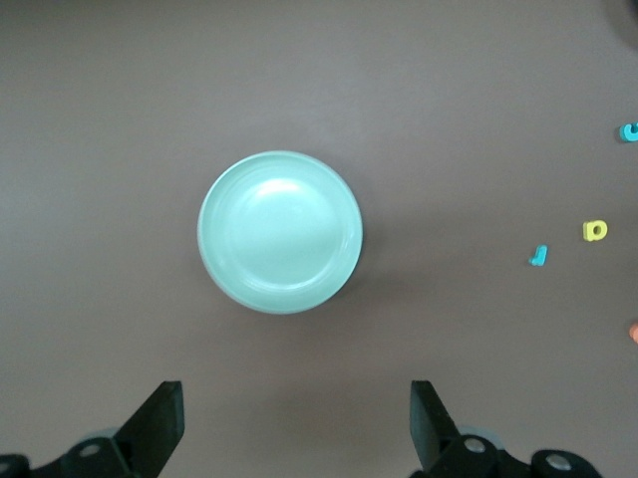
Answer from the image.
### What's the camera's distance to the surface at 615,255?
approx. 49.0 centimeters

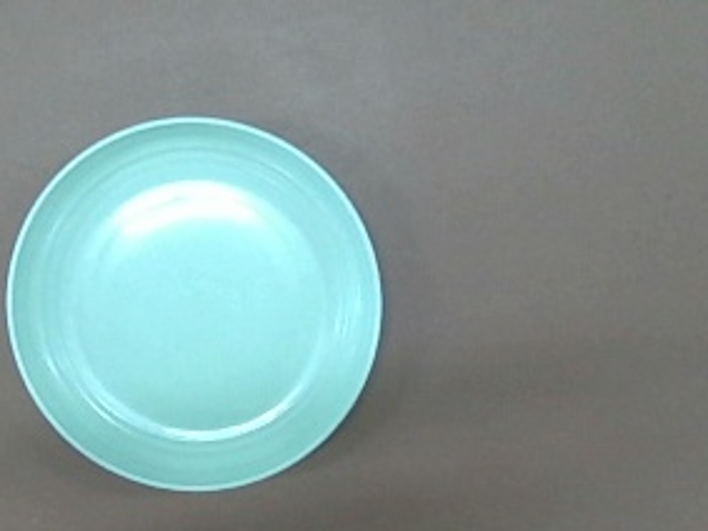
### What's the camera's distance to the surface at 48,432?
approx. 52.4 centimeters

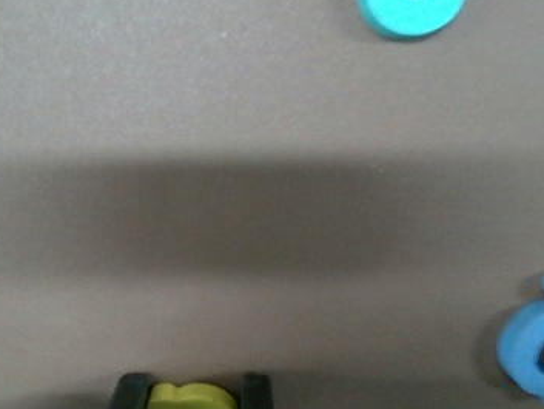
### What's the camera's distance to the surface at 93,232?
approx. 14.9 centimeters

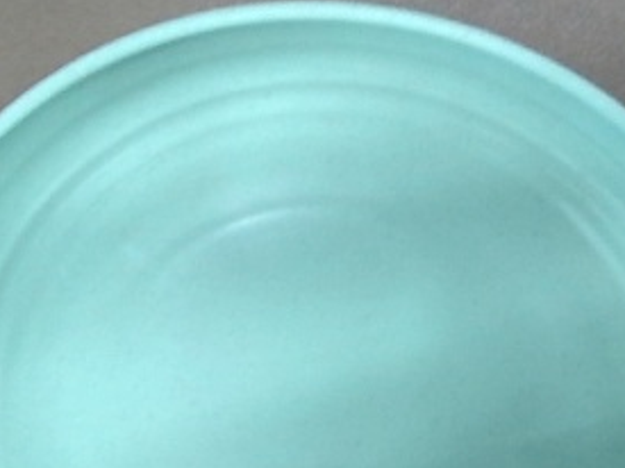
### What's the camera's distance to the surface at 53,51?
approx. 19.8 centimeters

